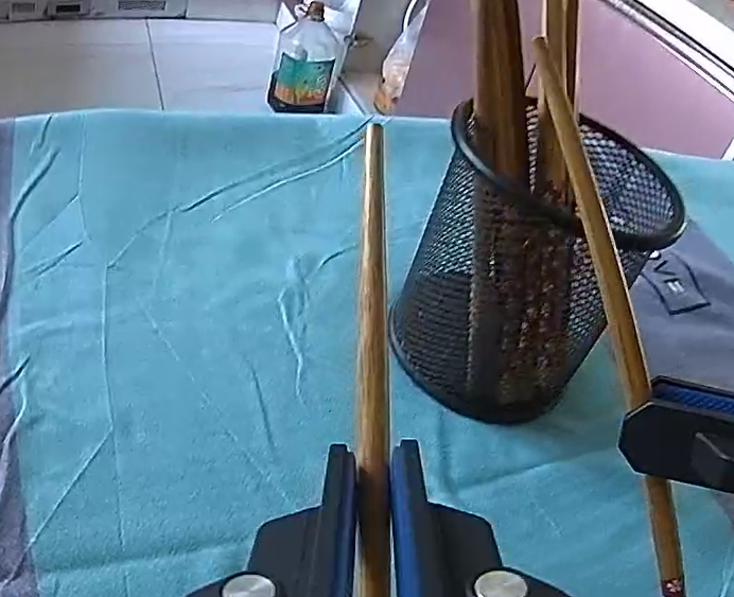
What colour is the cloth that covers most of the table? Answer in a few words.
Turquoise blue

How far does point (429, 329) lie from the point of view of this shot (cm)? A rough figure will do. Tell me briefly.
The camera is 24 centimeters from point (429, 329).

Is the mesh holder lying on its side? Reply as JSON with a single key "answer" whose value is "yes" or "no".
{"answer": "no"}

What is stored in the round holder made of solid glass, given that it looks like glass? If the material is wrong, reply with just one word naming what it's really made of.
Mesh

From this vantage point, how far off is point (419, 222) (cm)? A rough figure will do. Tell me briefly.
32 centimeters from the camera.

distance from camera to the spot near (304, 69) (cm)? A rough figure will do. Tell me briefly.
171 centimeters or so.

